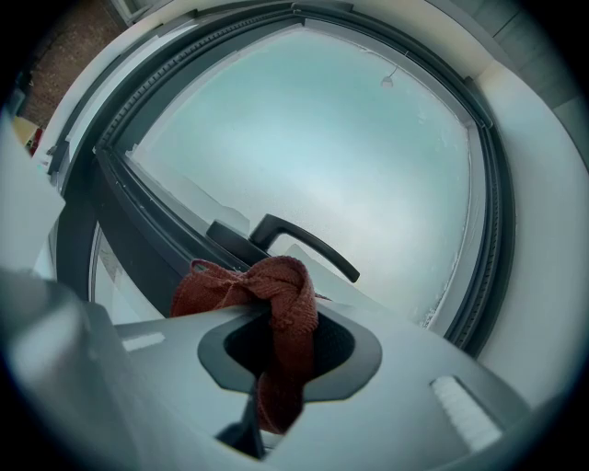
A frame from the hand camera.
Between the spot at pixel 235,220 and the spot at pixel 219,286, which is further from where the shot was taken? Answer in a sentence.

In this photo, of the spot at pixel 219,286 and the spot at pixel 235,220, the more distant one is the spot at pixel 235,220.

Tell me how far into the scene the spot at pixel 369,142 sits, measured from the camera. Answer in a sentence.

The camera depth at the spot at pixel 369,142 is 20.0cm.

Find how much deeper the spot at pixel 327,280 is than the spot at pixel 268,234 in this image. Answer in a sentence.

The depth offset of the spot at pixel 327,280 relative to the spot at pixel 268,234 is 3.5cm.

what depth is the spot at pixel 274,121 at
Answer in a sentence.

The spot at pixel 274,121 has a depth from the camera of 19.5cm.

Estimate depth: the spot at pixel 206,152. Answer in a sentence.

In camera coordinates, the spot at pixel 206,152 has a depth of 18.8cm.

